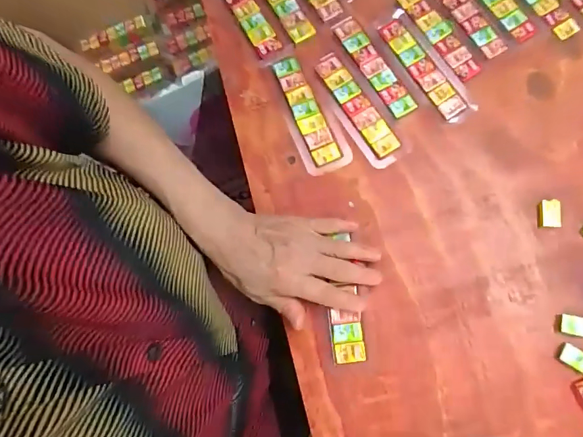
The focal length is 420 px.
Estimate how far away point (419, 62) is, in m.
0.424
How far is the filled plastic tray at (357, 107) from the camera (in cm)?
42.0
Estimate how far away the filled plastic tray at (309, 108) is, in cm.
41.8
